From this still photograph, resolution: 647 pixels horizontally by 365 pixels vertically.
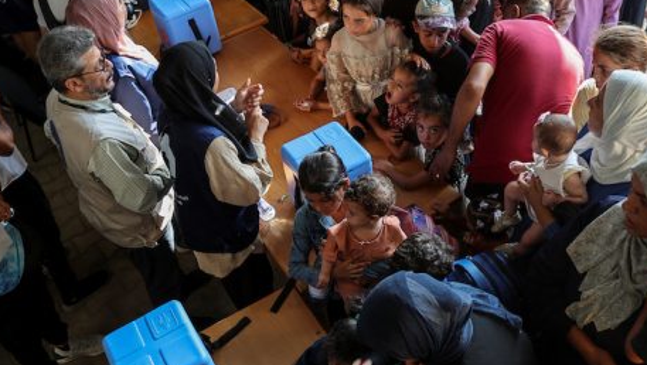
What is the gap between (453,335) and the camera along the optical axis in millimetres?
1627

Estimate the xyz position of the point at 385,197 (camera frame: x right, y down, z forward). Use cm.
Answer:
(25, 6, 214)

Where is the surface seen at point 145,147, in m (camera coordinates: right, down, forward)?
(-0.88, -0.17, 2.75)

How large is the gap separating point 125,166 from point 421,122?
4.81 feet

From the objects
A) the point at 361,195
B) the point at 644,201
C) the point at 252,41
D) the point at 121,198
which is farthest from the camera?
the point at 252,41

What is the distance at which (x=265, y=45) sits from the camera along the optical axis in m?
4.00

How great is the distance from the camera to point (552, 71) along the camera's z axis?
2494 mm

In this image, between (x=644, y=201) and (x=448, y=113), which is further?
(x=448, y=113)

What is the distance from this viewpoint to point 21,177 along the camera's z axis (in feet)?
11.1

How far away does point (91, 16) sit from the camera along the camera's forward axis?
124 inches

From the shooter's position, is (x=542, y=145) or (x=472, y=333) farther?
(x=542, y=145)

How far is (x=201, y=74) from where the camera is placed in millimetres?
2488

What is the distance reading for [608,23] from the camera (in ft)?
12.3

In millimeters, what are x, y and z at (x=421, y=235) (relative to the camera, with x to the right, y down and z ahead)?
(389, 211, 2094)

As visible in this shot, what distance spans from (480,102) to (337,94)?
2.94 feet

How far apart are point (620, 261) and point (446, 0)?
170 cm

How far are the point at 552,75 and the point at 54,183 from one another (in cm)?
397

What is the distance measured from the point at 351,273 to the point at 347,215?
267mm

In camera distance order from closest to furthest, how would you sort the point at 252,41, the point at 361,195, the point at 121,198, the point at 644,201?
the point at 644,201
the point at 361,195
the point at 121,198
the point at 252,41

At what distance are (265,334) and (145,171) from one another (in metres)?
1.02

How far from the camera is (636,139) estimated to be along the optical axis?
1.96 metres

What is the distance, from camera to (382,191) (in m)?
2.13

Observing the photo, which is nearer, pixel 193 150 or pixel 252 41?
pixel 193 150
